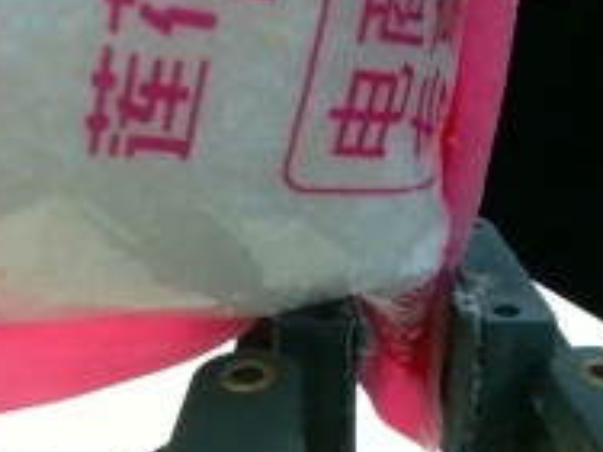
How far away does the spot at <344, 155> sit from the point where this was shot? 7.3 centimetres from the camera.
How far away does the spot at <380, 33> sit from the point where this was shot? 6.9 centimetres from the camera.
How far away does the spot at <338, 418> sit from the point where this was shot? 8.0 centimetres from the camera.
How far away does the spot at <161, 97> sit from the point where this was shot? 6.5 centimetres from the camera.
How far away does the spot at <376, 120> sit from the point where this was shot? 7.3 centimetres from the camera.
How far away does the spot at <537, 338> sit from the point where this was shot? 7.6 centimetres from the camera.
